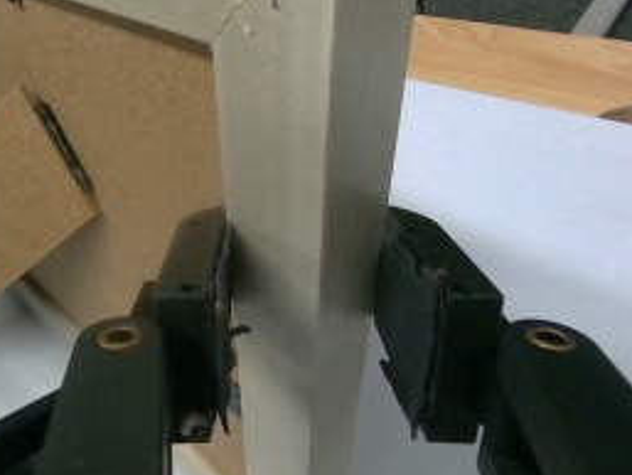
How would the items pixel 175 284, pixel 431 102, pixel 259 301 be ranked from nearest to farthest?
pixel 175 284 < pixel 259 301 < pixel 431 102

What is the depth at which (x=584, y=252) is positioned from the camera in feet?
0.832

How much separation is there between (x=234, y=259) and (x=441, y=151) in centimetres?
23.4

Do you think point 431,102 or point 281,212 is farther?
point 431,102

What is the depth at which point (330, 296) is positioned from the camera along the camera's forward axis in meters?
0.090

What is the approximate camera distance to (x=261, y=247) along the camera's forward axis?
89 mm

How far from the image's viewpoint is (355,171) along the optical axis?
83mm

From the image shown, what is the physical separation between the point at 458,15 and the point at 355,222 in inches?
60.74

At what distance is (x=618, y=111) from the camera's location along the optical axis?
13.03 inches

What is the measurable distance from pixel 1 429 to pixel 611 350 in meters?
0.225

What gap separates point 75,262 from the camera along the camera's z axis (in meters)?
0.216

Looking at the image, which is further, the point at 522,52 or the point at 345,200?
the point at 522,52

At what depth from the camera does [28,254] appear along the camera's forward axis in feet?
0.625

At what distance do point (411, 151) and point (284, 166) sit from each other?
0.242m

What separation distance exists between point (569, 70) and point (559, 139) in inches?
3.44

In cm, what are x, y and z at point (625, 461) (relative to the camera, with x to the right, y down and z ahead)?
(2.9, 2.1, 5.4)

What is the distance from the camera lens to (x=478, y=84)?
0.364 m

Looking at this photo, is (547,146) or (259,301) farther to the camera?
(547,146)

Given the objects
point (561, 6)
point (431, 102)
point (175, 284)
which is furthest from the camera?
point (561, 6)

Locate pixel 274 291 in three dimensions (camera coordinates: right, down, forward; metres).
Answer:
(-0.007, 0.009, 0.092)

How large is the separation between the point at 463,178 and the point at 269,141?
0.755 ft

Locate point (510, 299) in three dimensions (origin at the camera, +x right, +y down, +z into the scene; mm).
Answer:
(83, 27, 244)

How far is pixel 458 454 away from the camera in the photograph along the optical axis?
207 millimetres
